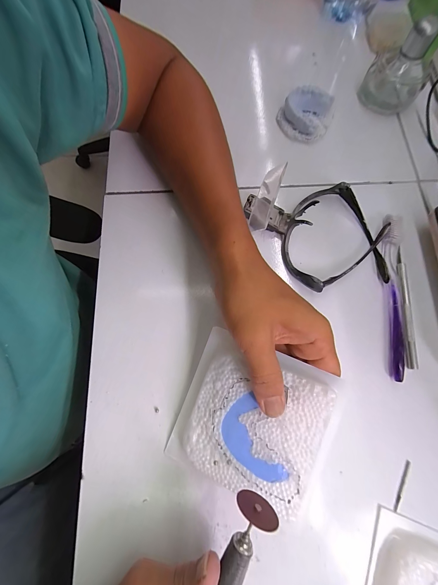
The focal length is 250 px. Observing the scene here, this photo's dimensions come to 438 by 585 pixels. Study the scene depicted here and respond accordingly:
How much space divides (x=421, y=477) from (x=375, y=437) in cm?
4.9

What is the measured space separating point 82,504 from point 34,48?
34.4 cm

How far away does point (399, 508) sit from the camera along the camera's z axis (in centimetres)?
21.9

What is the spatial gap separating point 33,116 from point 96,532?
1.098 ft

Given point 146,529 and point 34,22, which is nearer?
point 34,22

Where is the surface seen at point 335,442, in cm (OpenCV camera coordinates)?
(11.1, 14.3, 23.5)

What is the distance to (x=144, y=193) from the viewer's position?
311mm

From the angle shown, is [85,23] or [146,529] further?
[146,529]

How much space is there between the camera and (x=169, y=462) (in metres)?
0.23

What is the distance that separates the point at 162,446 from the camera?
0.764 ft

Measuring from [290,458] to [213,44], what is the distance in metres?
0.69

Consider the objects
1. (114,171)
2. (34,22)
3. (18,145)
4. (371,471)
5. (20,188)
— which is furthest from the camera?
(114,171)

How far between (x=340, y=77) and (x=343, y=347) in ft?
1.89

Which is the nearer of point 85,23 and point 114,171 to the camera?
point 85,23

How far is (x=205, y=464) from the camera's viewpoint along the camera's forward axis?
20.5cm

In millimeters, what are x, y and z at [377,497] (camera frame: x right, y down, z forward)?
(143, 184, 222)

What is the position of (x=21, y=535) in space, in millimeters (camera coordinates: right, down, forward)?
(-317, 390, 396)

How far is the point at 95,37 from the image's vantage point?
188 mm

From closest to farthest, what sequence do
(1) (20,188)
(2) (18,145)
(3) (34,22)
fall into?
(3) (34,22) → (2) (18,145) → (1) (20,188)

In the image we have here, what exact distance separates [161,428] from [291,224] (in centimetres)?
25.1

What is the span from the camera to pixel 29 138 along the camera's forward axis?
17.9 cm

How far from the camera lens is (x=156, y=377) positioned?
249 mm

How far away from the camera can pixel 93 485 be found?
222mm
